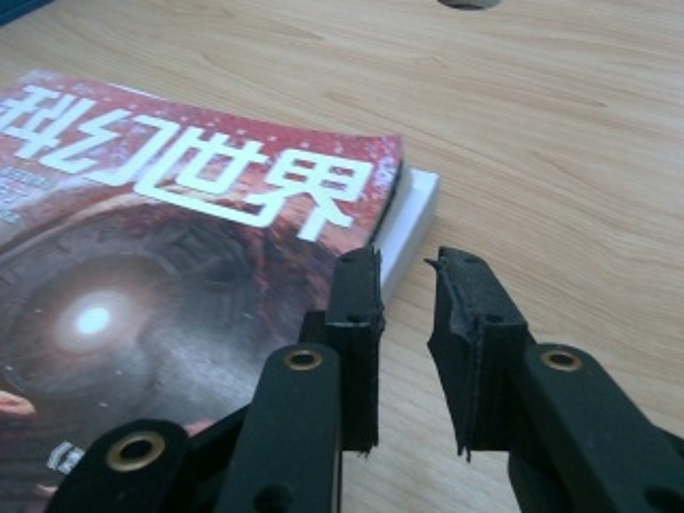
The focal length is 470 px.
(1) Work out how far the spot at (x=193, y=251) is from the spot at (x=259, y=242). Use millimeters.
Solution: approx. 21 millimeters
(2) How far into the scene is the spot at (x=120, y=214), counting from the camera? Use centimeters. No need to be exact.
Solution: approx. 17 centimeters
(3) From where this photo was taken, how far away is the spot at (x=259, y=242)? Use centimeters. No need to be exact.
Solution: approx. 15 centimeters
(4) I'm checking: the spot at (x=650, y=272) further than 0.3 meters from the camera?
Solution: no
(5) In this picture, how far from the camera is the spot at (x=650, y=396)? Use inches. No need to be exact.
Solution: approx. 6 inches
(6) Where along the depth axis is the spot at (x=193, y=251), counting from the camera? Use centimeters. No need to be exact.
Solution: approx. 15 centimeters
